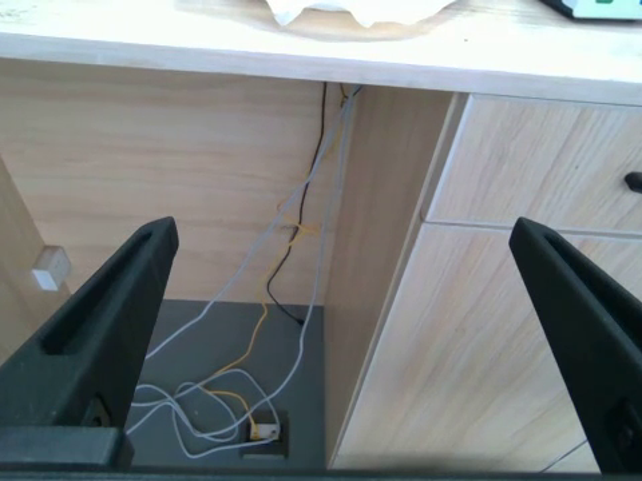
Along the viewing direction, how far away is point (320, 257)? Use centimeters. 117.9
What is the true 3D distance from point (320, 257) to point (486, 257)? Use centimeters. 79.5
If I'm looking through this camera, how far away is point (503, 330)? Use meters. 0.493
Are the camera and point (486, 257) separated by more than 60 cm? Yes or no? no
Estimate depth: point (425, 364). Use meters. 0.555
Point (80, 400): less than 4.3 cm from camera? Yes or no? no
